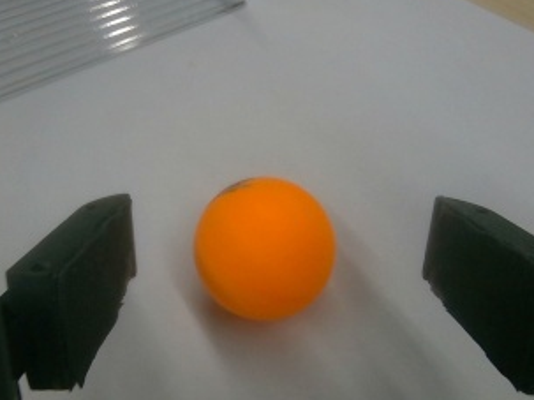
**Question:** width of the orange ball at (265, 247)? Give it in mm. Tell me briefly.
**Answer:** Roughly 39 mm.

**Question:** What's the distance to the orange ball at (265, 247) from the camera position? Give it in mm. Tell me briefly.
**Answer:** Roughly 98 mm.

